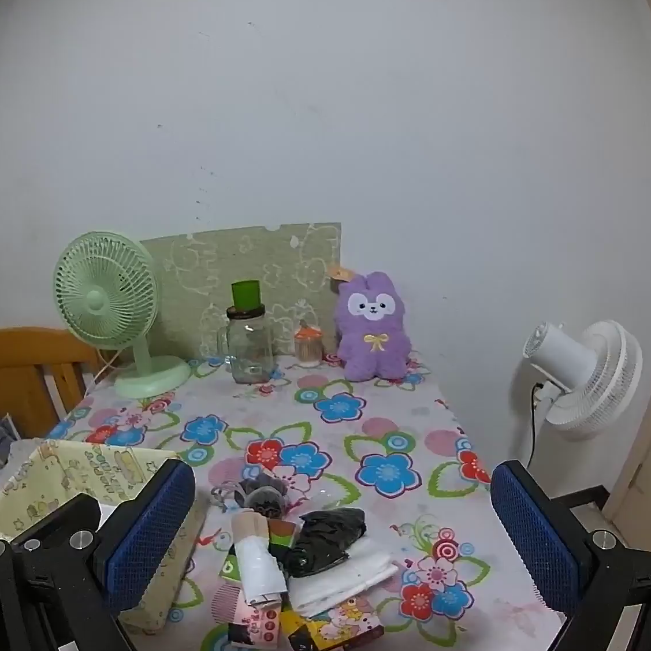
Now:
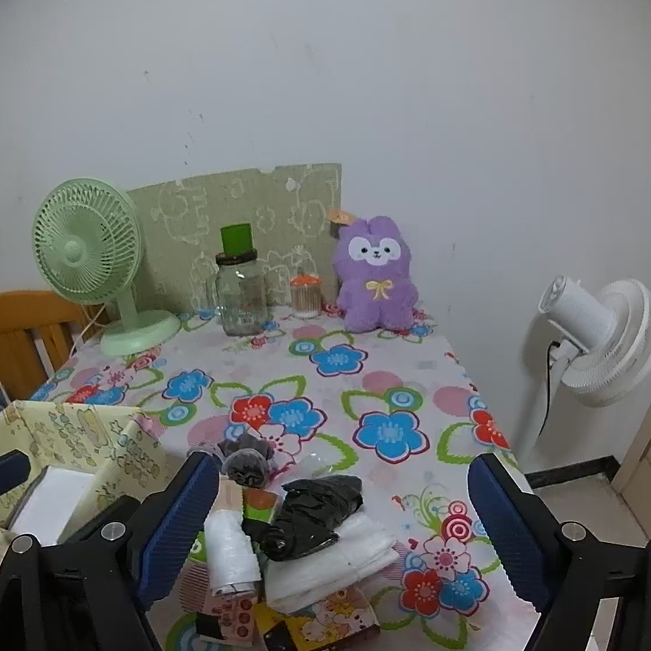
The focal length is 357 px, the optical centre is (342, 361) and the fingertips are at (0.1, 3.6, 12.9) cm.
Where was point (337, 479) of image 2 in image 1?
[344, 510]
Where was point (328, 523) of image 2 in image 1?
[341, 545]
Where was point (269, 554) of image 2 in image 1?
[292, 571]
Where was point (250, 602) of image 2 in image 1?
[275, 612]
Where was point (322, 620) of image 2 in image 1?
[337, 623]
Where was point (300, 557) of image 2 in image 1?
[318, 572]
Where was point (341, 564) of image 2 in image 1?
[352, 576]
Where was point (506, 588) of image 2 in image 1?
[489, 598]
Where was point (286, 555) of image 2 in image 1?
[306, 571]
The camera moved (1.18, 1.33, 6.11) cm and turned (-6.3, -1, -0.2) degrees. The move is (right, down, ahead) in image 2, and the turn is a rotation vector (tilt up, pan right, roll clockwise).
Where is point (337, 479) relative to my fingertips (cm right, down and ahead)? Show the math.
In image 1: (344, 510)
Lens distortion: small
Corrected for the turn = (344, 510) rotated by (6.3, 1, 0.2) degrees = (350, 466)
Shift in x = 350 - 337 = 13 px
Pixels from centre = 350 - 342 = 8 px
Depth = (focal length * move right - pixels from centre * move ahead) / shift = (357 * 1.18 - 8 * 6.11) / 13 = (421.26 - 48.88) / 13 = 372.38 / 13 = 28.6 cm
Right of the camera ~ -0.5 cm
Down from the camera ~ 9.8 cm
From the fingertips = (right, down, depth) - fingertips = (-0.5, 9.8, 28.6) - (0.1, 3.6, 12.9) = (-0.6, 6.2, 15.7) cm
Between the fingers? no
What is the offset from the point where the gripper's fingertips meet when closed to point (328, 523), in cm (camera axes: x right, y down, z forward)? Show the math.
In image 1: (341, 545)
Lens distortion: too large to triangulate
Estimated depth ~ 21.5 cm
Right of the camera ~ -0.9 cm
Down from the camera ~ 10.6 cm
From the fingertips = (right, down, depth) - fingertips = (-0.9, 10.6, 21.5) - (0.1, 3.6, 12.9) = (-1.0, 7.0, 8.6) cm
Between the fingers? no
